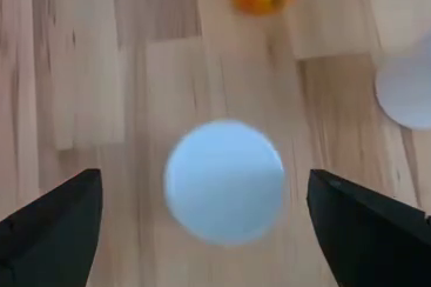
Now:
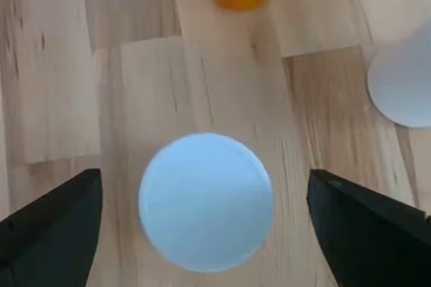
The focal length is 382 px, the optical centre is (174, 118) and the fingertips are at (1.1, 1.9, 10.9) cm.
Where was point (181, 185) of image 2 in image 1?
[205, 167]
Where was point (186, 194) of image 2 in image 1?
[209, 175]
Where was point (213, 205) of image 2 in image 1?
[233, 185]
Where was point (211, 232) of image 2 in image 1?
[231, 209]
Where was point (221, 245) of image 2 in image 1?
[239, 221]
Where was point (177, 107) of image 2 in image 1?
[197, 102]
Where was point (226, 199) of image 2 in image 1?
[244, 180]
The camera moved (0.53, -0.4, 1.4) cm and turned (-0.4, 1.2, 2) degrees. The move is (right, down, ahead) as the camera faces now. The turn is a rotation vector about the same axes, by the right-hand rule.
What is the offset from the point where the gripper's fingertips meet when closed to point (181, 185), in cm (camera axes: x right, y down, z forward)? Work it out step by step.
Match in image 1: (205, 167)
Lens distortion: small
Corrected for the turn = (205, 167) rotated by (0.4, -1.2, -2) degrees = (199, 163)
Disparity in y = 163 - 185 = -22 px
Pixels from centre = 163 - 118 = 45 px
Depth = (focal length * move down - pixels from centre * move ahead) / disparity = (382 * (-0.4) - 45 * 1.4) / (-22) = (-152.8 - 63) / (-22) = -215.8 / (-22) = 9.8 cm
Right of the camera = (x - centre x) * depth / focal length = (181 - 174) * 9.8 / 382 = 0.2 cm
Down from the camera = (y - centre y) * depth / focal length = (185 - 118) * 9.8 / 382 = 1.7 cm
Offset = (right, down, depth) - fingertips = (0.2, 1.7, 9.8) - (1.1, 1.9, 10.9) = (-0.9, -0.2, -1.1) cm
Would the fingertips close on that exact spot? yes
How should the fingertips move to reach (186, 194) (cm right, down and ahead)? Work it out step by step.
Match in image 1: (209, 175)
Lens distortion: small
Corrected for the turn = (209, 175) rotated by (0.4, -1.2, -2) degrees = (203, 171)
Disparity in y = 171 - 194 = -23 px
Pixels from centre = 171 - 118 = 53 px
Depth = (focal length * move down - pixels from centre * move ahead) / disparity = (382 * (-0.4) - 53 * 1.4) / (-23) = (-152.8 - 74.2) / (-23) = -227 / (-23) = 9.9 cm
Right of the camera = (x - centre x) * depth / focal length = (186 - 174) * 9.9 / 382 = 0.3 cm
Down from the camera = (y - centre y) * depth / focal length = (194 - 118) * 9.9 / 382 = 2.0 cm
Offset = (right, down, depth) - fingertips = (0.3, 2.0, 9.9) - (1.1, 1.9, 10.9) = (-0.8, 0.1, -1.0) cm
Would the fingertips close on that exact spot? yes
